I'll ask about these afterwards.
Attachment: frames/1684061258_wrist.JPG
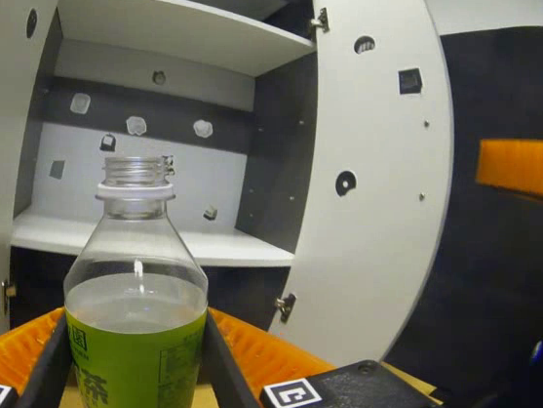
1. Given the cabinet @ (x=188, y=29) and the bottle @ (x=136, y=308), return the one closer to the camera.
bottle
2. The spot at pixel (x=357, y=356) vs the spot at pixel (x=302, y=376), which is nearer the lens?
spot at pixel (x=302, y=376)
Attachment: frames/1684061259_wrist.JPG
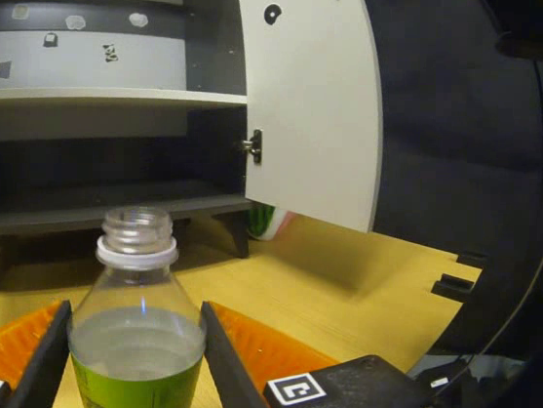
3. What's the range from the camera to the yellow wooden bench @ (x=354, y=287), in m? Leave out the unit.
0.530
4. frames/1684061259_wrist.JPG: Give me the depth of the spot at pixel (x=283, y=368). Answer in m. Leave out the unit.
0.101
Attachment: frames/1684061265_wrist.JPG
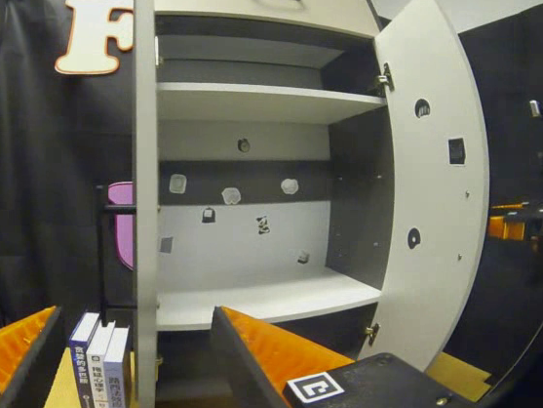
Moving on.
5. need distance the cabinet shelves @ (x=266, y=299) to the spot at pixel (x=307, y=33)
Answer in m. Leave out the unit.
0.637
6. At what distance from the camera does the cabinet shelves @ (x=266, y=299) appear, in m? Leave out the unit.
0.658
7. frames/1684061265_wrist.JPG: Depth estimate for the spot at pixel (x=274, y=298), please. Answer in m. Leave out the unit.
0.666
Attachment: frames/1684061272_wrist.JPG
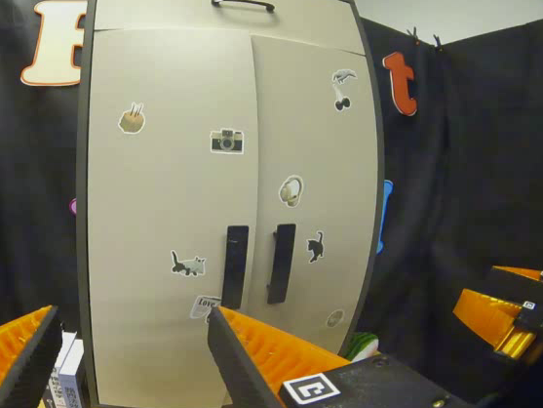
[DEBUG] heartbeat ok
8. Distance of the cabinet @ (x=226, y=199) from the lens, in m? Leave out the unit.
0.445
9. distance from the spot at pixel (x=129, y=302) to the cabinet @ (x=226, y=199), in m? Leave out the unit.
0.230
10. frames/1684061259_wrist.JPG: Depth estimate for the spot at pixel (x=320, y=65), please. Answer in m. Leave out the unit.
0.405
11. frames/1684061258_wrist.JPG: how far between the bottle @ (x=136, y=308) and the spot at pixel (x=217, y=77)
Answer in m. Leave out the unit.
0.737
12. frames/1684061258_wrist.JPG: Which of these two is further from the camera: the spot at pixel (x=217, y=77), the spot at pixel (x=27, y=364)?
spot at pixel (x=217, y=77)
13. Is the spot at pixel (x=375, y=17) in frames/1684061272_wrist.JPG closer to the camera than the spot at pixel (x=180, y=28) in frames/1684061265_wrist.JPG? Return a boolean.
false
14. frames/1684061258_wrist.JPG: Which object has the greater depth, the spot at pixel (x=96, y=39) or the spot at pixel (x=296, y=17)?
spot at pixel (x=296, y=17)
